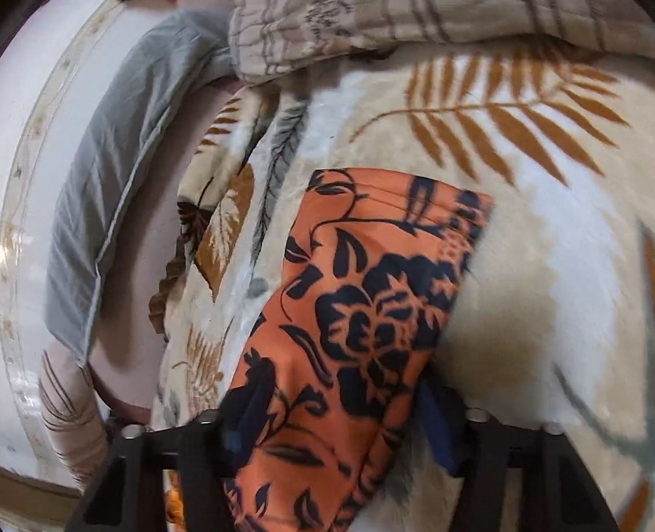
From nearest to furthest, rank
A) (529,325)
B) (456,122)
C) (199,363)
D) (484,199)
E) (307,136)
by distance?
(529,325), (484,199), (456,122), (307,136), (199,363)

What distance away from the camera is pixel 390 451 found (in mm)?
93

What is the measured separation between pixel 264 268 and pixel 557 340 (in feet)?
0.656

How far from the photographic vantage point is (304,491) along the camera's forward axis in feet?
0.282

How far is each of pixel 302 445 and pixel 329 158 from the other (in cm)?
18.0

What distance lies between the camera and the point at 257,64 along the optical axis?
27.0cm

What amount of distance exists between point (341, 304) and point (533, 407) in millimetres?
86

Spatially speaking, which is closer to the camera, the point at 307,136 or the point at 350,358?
the point at 350,358

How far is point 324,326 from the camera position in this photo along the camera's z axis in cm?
10.9

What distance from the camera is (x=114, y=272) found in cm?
36.0

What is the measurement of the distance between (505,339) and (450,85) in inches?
5.68

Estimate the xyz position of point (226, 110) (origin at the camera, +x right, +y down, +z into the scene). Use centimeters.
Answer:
(-15.2, -23.5, 34.5)

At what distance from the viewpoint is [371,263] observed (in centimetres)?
11.3

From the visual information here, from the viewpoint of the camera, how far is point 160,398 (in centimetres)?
40.1

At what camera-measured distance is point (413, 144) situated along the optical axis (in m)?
0.140

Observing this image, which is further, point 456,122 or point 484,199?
point 456,122

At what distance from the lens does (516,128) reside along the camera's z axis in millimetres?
95

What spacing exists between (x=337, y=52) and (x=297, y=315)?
236mm

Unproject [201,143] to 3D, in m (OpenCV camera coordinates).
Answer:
(-0.180, -0.177, 0.337)

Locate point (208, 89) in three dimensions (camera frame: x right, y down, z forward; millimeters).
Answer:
(-194, -290, 350)

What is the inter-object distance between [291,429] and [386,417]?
0.039 metres

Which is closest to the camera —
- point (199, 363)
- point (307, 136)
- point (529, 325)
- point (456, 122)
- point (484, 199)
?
point (529, 325)

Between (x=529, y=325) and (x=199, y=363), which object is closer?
(x=529, y=325)
